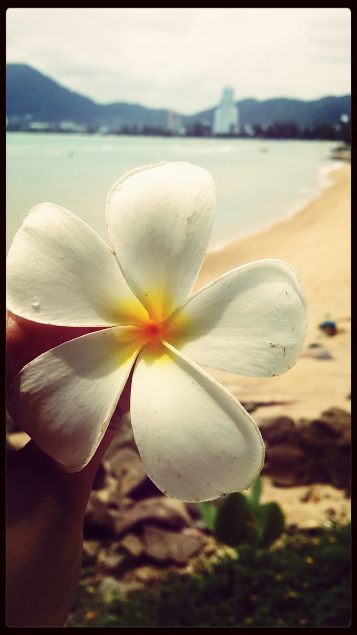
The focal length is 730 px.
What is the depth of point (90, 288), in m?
0.174
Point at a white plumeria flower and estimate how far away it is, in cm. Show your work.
Location: (149, 332)
Endpoints: (108, 195), (215, 497)
Size in the image = sqrt((215 - 108)^2 + (497 - 195)^2) = 320 px
Physical size ≈ 7.5 cm
Distance from the camera = focal length * physical size / size in the image = 730 * 7.5 / 320 = 17.1 cm
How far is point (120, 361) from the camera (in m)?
0.173
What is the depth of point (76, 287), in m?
0.173
